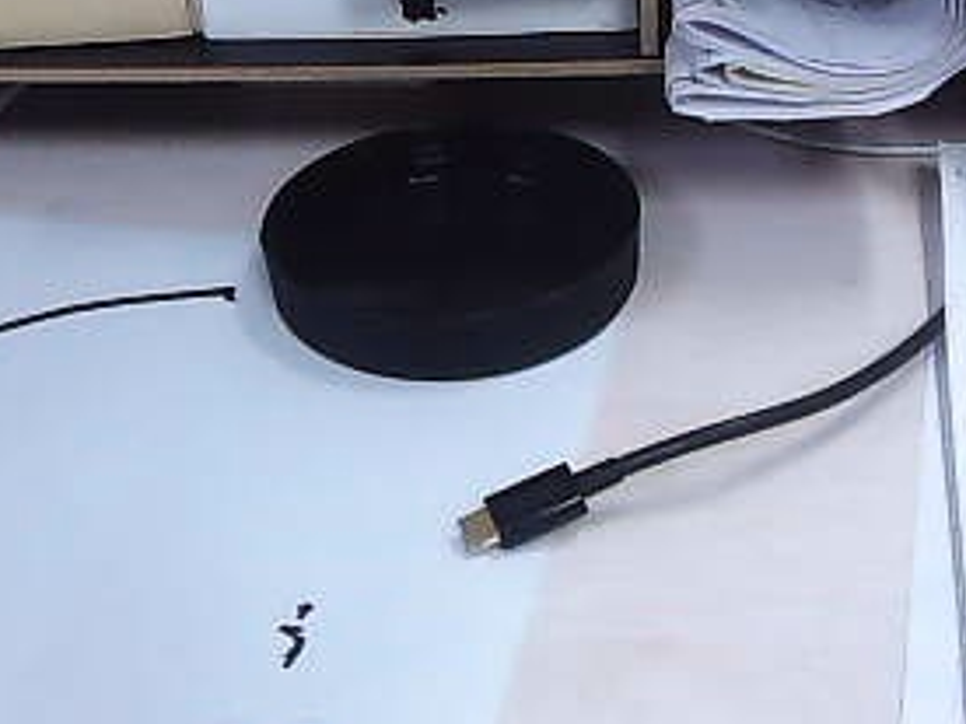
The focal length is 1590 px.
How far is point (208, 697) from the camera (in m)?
0.30
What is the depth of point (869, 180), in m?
0.45
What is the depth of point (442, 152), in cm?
45.1
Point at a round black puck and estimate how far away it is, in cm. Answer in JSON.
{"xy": [435, 253], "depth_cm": 41.6}
